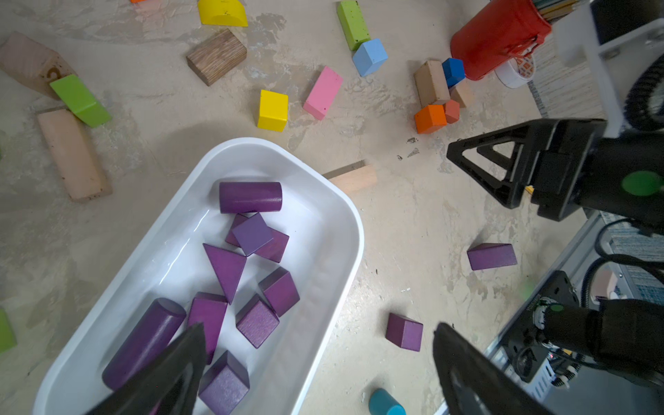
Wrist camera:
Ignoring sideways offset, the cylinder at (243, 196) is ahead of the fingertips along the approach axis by 14 centimeters.
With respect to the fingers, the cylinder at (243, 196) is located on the left.
